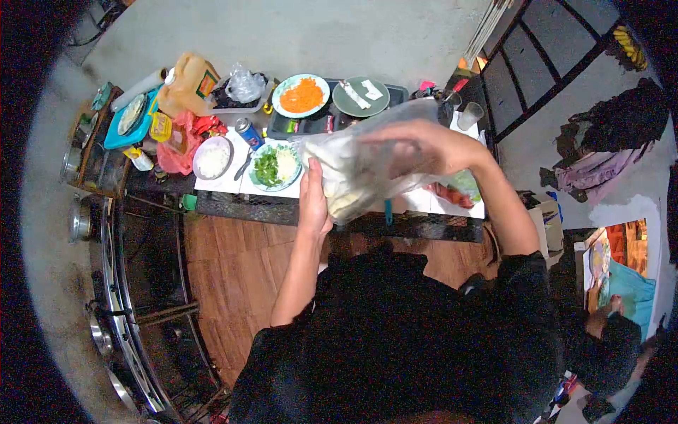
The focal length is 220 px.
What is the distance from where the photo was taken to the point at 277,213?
2.593 ft

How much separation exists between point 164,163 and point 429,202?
3.774 feet

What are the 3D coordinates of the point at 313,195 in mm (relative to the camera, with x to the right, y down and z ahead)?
(-61, -28, 331)

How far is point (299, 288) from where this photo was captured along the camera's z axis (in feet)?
1.23

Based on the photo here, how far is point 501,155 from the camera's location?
1589 millimetres

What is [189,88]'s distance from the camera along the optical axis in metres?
0.58

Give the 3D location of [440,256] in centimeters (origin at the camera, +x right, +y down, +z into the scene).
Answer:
(65.0, 32.0, 150.7)

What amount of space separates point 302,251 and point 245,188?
0.55 metres

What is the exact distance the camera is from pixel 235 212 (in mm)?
776

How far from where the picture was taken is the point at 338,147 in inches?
12.46

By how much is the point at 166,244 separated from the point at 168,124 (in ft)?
3.71

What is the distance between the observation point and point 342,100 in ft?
2.35

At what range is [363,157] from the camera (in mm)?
337

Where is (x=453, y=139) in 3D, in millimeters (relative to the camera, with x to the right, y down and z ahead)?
(126, -93, 243)

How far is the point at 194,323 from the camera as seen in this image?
4.081 feet

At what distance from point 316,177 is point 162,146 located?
0.88m
